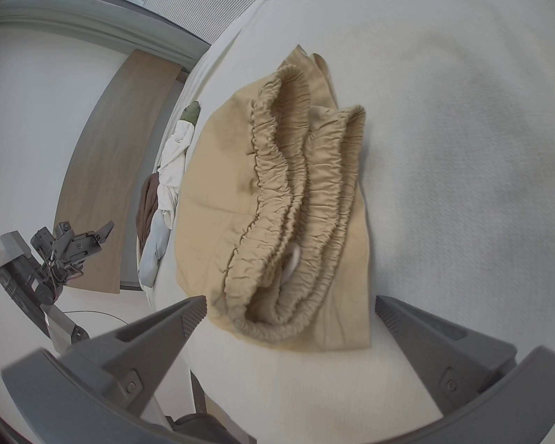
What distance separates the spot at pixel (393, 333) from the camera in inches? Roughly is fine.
3 in.
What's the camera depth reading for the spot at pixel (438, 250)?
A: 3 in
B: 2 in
A
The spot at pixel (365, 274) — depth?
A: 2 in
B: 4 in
B
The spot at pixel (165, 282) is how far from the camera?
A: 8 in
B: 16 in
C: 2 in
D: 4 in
B
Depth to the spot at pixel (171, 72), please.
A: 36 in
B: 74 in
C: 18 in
A
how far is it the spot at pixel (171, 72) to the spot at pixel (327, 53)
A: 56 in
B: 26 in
A
